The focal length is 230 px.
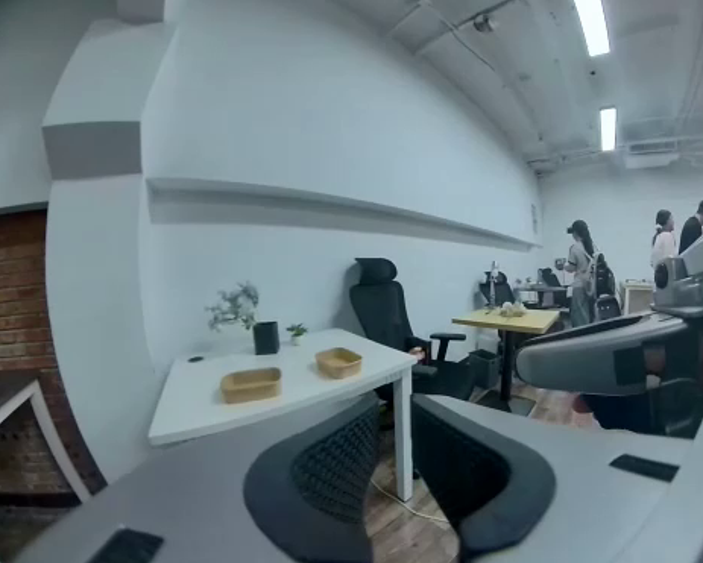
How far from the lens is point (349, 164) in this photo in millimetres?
1237

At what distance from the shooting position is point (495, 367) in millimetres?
1724

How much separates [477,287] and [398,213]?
138.3cm

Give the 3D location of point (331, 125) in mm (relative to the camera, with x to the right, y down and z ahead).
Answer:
(-140, -880, 1164)

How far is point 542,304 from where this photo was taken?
266.5 centimetres

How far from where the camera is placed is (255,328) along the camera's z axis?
2.985 feet

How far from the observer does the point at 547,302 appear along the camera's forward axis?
2664 millimetres

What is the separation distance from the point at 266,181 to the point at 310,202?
1.084 ft

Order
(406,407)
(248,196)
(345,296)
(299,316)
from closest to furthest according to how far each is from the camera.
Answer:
(406,407) < (248,196) < (299,316) < (345,296)

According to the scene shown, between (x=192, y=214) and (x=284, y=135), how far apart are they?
22.54 inches

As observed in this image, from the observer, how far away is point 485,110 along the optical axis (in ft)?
7.24

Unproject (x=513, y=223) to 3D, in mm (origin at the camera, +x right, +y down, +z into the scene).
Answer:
(2194, -812, 2584)

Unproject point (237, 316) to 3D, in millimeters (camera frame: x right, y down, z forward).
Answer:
(-442, 133, 865)

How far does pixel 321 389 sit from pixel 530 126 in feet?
13.06

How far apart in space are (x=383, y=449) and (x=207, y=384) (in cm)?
109.4

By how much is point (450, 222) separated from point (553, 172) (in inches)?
148.75

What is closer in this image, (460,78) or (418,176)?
(418,176)

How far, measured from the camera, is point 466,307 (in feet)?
7.08

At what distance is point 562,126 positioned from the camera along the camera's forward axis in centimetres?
207.9

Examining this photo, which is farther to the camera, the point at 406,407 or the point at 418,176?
the point at 418,176

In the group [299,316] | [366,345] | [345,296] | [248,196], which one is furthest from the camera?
[345,296]

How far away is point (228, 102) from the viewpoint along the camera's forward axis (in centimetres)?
86.1

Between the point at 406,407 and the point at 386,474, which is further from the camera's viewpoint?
the point at 386,474
